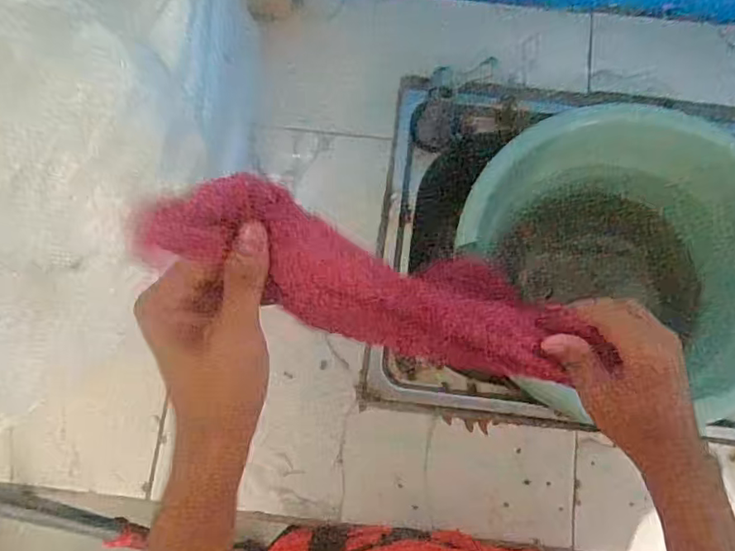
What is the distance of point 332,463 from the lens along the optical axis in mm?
536

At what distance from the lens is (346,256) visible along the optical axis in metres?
0.293

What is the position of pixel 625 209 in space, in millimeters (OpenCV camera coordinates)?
(316, -79, 686)

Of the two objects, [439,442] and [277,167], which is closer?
[439,442]

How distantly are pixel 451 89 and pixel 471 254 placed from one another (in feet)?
0.593

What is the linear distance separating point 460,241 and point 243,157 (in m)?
0.247

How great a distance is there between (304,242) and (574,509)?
405mm

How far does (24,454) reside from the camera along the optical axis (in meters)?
0.546

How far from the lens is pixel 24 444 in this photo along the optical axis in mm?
541

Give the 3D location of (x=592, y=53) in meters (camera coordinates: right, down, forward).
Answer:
(0.260, -0.254, 0.664)

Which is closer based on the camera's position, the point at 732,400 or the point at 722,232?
the point at 732,400

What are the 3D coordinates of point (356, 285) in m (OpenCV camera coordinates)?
(-0.005, 0.006, 0.298)

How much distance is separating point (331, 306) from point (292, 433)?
289 millimetres

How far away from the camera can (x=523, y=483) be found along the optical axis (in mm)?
527

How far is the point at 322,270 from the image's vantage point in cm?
29.3

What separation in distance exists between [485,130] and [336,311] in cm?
42.5

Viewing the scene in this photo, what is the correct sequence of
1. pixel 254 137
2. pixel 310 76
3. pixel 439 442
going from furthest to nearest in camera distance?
pixel 310 76, pixel 254 137, pixel 439 442

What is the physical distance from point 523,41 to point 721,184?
277 mm

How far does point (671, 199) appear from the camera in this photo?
66.2 centimetres

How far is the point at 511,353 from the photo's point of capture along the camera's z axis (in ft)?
1.086

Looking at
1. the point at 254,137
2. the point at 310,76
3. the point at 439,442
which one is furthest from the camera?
the point at 310,76

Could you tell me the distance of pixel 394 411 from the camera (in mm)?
546
